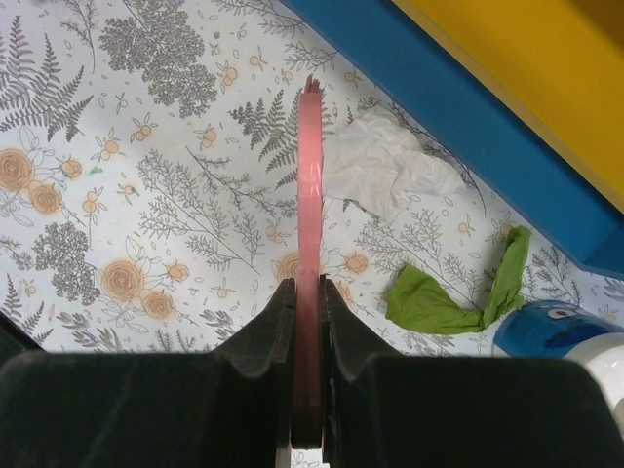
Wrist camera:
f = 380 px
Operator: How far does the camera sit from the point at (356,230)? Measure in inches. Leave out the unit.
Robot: 14.4
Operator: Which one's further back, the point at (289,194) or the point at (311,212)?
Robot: point at (289,194)
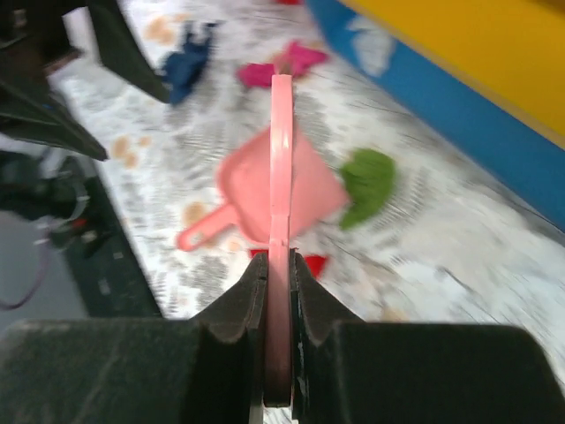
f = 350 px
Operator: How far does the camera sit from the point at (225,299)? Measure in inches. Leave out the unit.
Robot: 3.6
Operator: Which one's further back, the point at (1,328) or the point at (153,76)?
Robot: point at (1,328)
